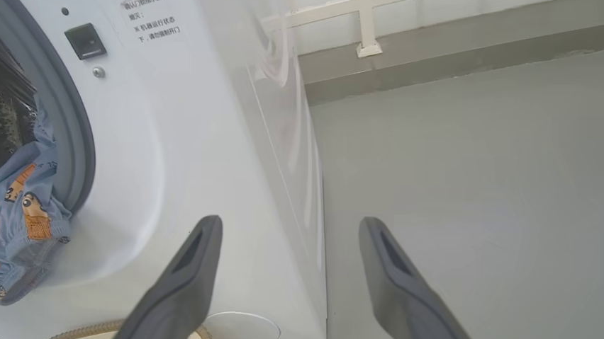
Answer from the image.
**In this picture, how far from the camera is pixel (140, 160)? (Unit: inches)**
12 in

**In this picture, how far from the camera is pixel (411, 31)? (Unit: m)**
1.18 m

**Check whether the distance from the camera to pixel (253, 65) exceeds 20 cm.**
Yes

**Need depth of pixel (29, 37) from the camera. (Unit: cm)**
24 cm

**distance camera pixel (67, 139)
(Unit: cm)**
29 cm

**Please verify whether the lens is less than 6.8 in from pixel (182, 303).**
Yes

